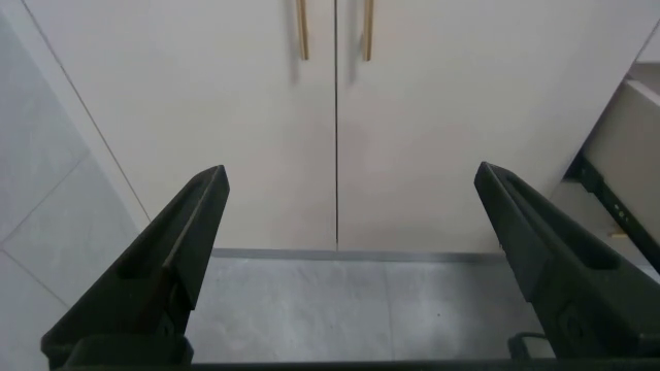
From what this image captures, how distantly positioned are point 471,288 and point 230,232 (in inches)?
22.35

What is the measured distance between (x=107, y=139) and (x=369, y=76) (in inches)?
17.20

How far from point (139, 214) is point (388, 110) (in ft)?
1.736

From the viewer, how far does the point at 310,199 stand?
0.640 meters

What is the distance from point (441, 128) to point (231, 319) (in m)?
0.591

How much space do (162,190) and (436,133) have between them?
502 mm

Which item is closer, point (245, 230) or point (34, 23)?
point (34, 23)

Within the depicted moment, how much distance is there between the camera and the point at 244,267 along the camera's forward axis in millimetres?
832

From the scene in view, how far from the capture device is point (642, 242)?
18.27 inches

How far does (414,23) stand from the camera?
0.419 metres

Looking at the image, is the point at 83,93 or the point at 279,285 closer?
the point at 83,93

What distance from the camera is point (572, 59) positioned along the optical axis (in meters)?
0.446

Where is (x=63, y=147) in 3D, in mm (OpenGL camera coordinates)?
(-407, 64, -515)

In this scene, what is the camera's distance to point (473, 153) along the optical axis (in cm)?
55.9

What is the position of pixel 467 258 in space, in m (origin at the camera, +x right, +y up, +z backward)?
(0.349, -0.171, -0.829)

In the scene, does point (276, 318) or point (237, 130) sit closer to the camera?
point (237, 130)

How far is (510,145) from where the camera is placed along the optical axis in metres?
0.548

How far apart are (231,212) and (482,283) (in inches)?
23.54

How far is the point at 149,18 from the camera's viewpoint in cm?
42.1

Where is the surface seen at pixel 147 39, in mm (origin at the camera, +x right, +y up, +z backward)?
(-236, 198, -440)

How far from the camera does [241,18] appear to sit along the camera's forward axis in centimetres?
41.8
